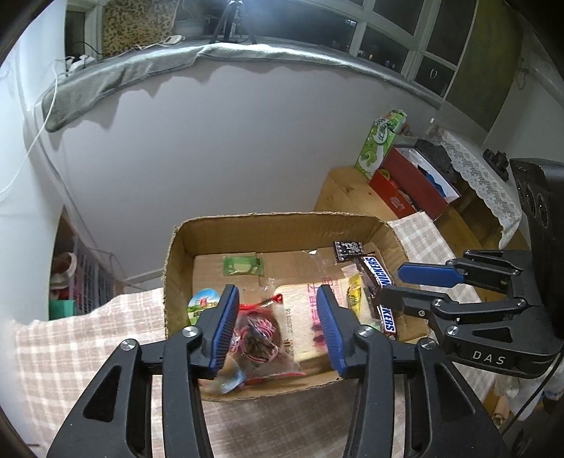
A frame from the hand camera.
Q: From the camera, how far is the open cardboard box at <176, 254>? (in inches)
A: About 8.0 in.
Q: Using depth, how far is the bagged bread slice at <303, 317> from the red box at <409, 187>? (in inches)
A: About 28.5 in.
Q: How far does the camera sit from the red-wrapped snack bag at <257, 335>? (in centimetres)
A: About 16.4 cm.
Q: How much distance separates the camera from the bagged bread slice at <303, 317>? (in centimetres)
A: About 18.9 cm.
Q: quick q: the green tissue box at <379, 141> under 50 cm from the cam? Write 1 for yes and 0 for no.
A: 0
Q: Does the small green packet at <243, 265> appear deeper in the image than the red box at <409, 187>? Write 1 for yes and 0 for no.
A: 0
